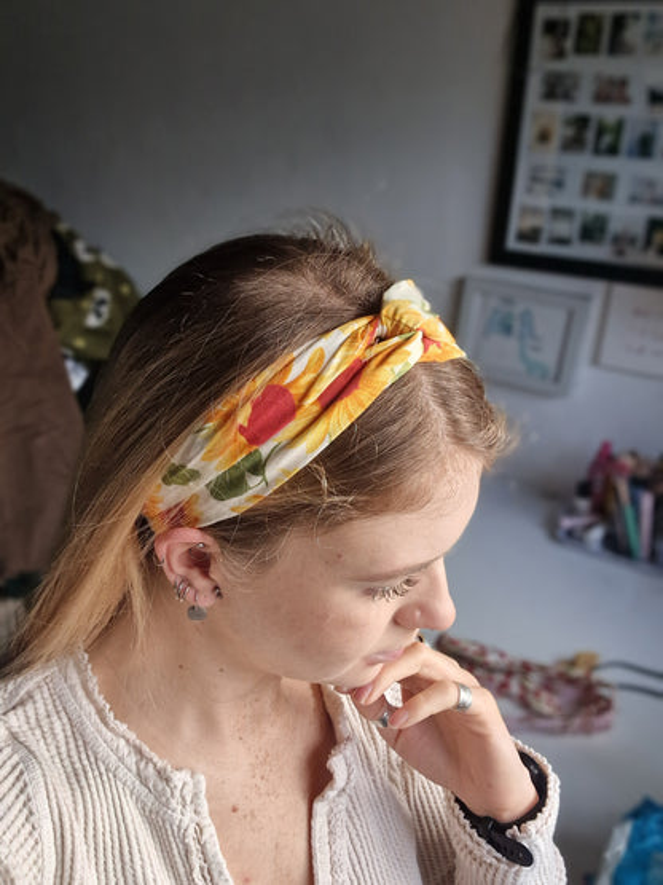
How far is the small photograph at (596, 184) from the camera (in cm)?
205.3
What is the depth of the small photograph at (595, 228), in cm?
208.0
